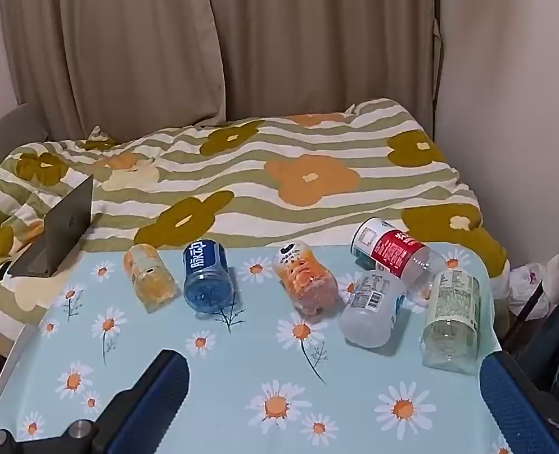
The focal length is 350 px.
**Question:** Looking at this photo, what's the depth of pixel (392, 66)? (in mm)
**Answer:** ~1479 millimetres

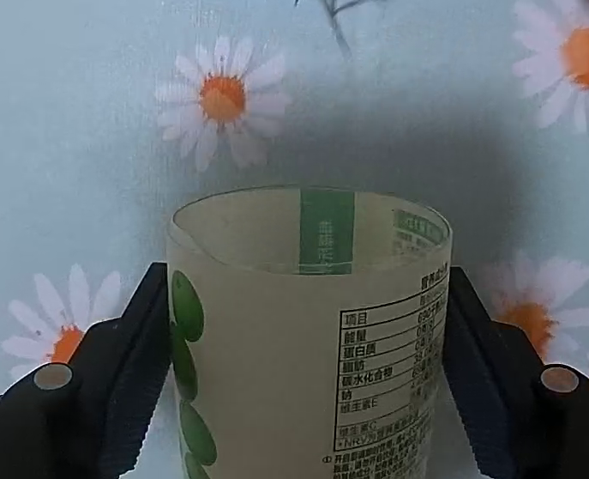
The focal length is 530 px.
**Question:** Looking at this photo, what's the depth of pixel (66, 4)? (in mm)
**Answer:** ~147 millimetres

